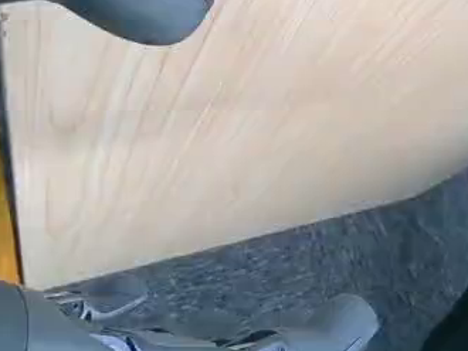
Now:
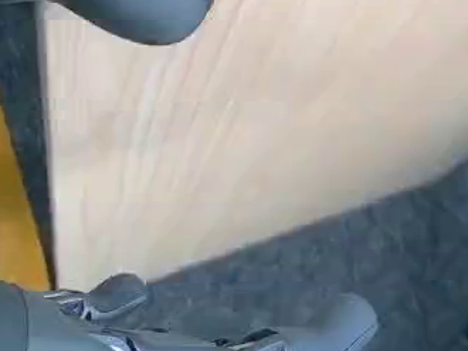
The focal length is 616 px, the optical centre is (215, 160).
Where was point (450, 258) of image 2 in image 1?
[417, 276]
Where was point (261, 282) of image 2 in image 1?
[228, 282]
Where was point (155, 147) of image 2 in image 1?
[122, 149]
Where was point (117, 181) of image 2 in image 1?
[83, 177]
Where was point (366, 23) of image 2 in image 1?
[341, 49]
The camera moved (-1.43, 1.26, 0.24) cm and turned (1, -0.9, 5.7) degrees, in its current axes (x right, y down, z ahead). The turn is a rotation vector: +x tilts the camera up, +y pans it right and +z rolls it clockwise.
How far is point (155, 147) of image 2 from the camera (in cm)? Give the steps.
Match in image 1: (122, 149)
Lens distortion: small
Without the rotation = (122, 149) rotated by (-1, 0.9, -5.7) degrees = (132, 169)
Parallax in x = 132 - 155 = -23 px
Pixels from centre = 132 - 215 = -83 px
Depth = (focal length * move right - pixels from centre * move ahead) / parallax = (616 * (-1.43) - (-83) * 0.24) / (-23) = (-880.88 - (-19.92)) / (-23) = -860.96 / (-23) = 37.4 cm
